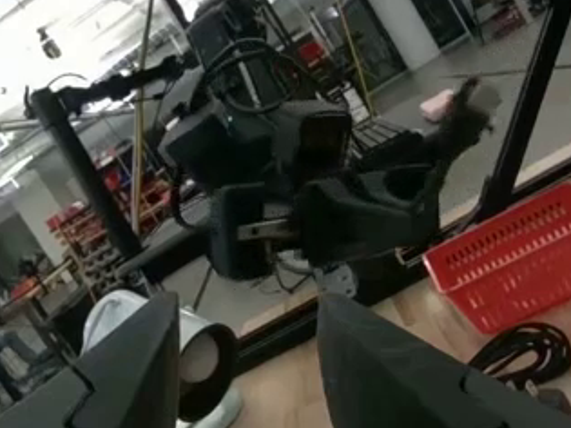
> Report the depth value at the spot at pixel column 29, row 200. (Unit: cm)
436.4 cm.
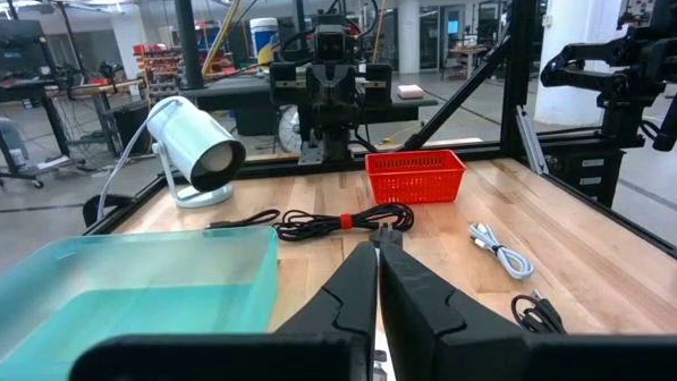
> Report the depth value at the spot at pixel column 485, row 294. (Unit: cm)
35.9 cm.
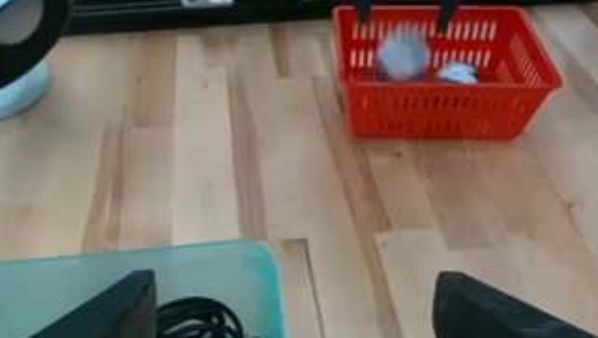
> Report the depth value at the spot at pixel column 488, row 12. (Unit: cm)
59.2 cm.
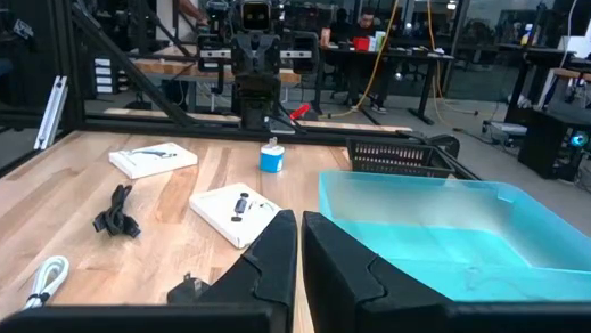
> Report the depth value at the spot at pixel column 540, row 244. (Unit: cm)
44.1 cm.
